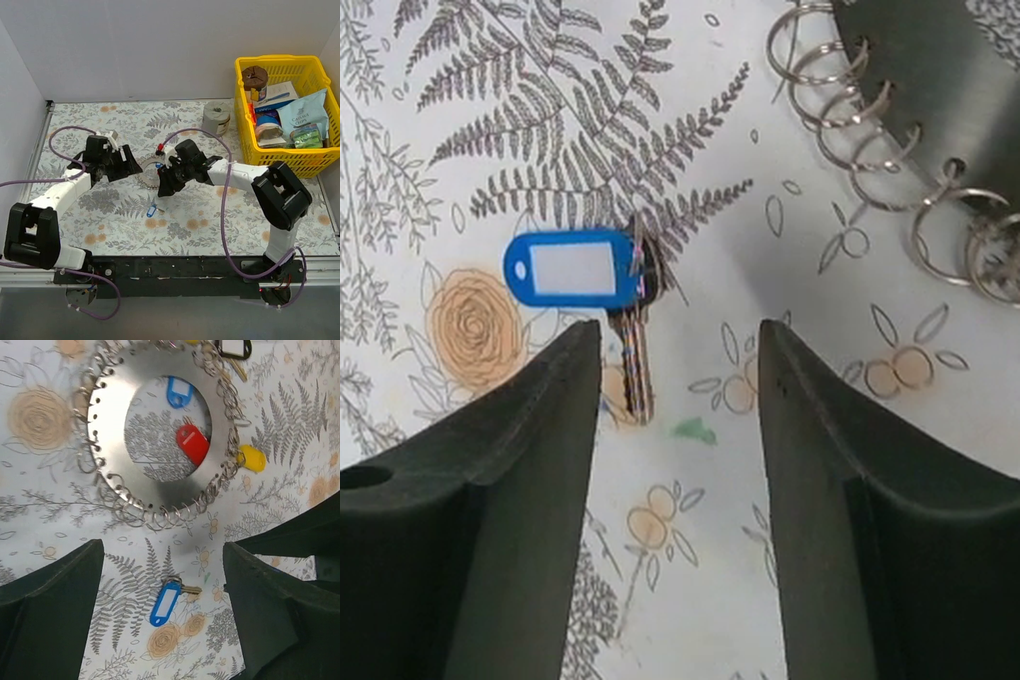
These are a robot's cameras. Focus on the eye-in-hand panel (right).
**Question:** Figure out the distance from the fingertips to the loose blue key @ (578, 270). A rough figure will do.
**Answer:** around 7 centimeters

